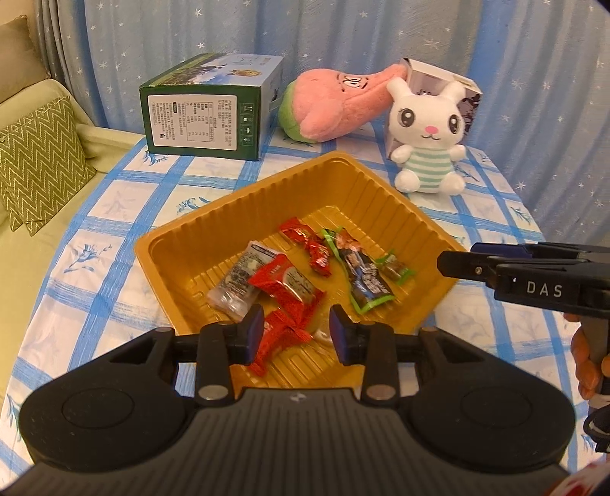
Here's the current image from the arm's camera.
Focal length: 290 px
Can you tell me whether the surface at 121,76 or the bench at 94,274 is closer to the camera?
The bench at 94,274
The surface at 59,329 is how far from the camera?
217 millimeters
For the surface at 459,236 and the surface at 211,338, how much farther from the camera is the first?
298 millimeters
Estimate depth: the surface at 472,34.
423 millimeters
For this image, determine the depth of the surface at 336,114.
417 millimeters
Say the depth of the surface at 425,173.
402 millimeters
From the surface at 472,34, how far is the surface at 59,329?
888 millimeters
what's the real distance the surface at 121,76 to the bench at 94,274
950 millimeters
